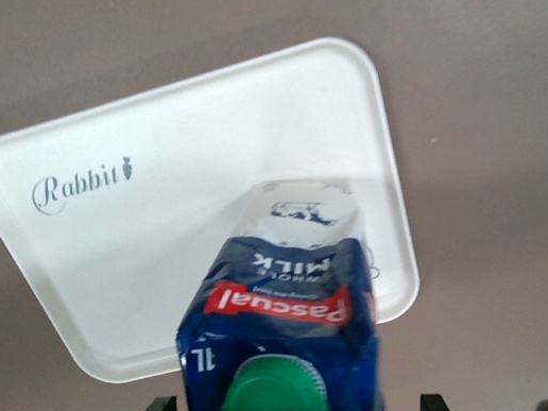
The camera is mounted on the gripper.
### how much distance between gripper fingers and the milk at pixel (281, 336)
40 millimetres

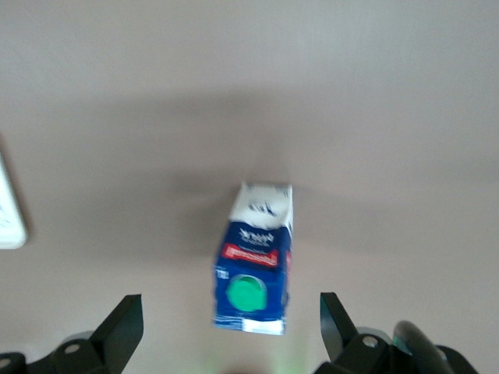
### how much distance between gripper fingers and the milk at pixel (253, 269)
125 millimetres

